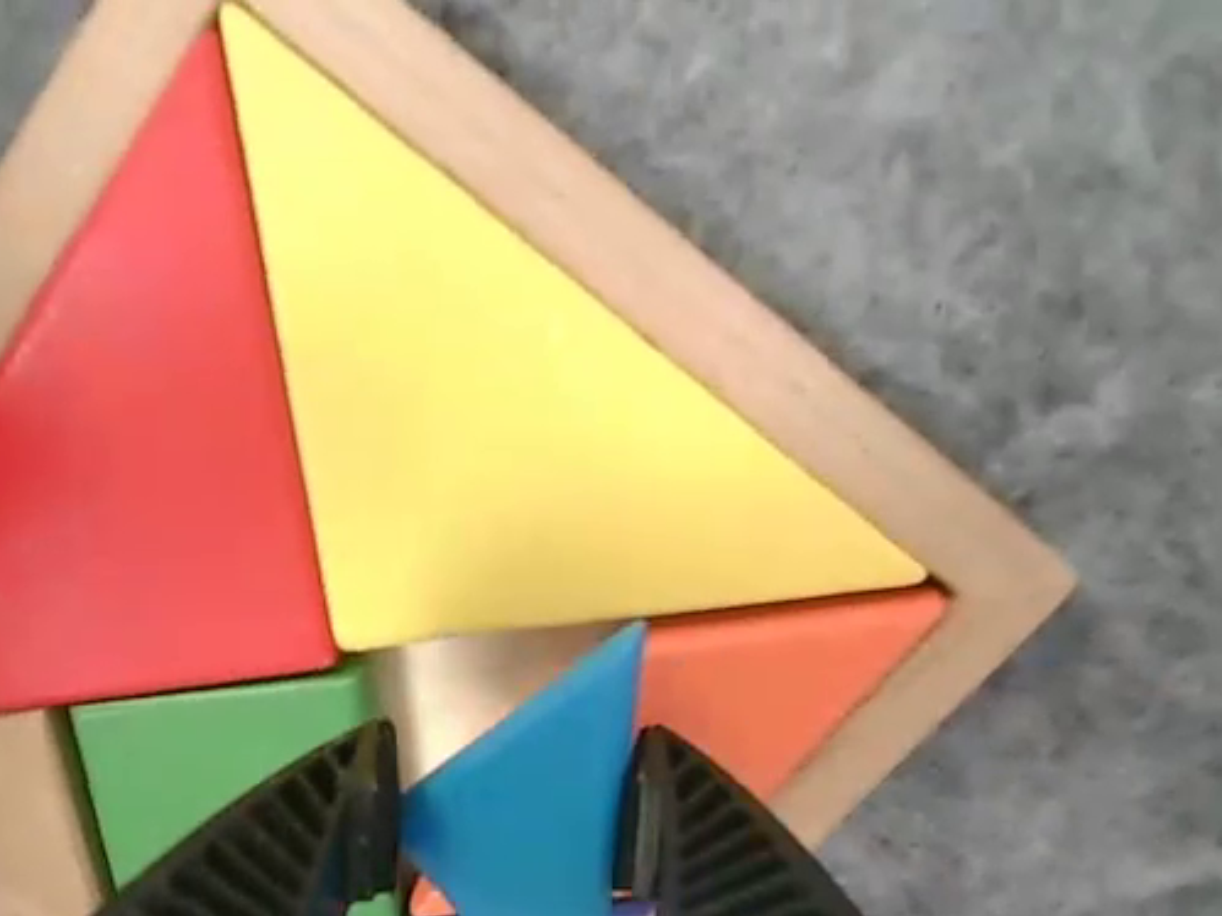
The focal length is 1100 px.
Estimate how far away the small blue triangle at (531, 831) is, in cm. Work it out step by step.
Physical size ≈ 2.3 cm
Edges: (405, 815), (614, 842)
Size in the image = √((614 − 405)² + (842 − 815)²) = 211 px
Distance = focal length × physical size ÷ size in the image = 1100 × 2.3 ÷ 211 = 12.0 cm
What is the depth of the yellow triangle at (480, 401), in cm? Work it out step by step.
Physical size ≈ 4.5 cm
Edges: (326, 588), (577, 284)
Size in the image = √((577 − 326)² + (588 − 284)²) = 394 px
Distance = focal length × physical size ÷ size in the image = 1100 × 4.5 ÷ 394 = 12.6 cm
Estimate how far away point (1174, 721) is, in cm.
14.2
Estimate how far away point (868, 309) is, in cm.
12.6
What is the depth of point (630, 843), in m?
0.11
